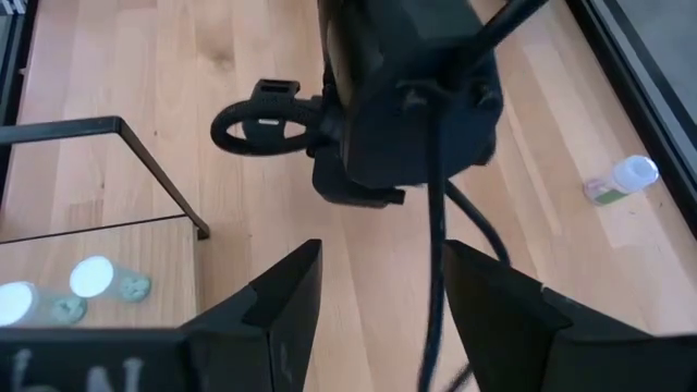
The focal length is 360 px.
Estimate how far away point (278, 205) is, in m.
0.369
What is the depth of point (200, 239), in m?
0.348
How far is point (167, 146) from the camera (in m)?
0.384
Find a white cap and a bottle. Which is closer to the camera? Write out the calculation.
White cap: pixel (93, 271), depth ≈ 22.8 cm
Bottle: pixel (633, 175), depth ≈ 34.9 cm
Comparison: 22.8 < 34.9
Closer: white cap
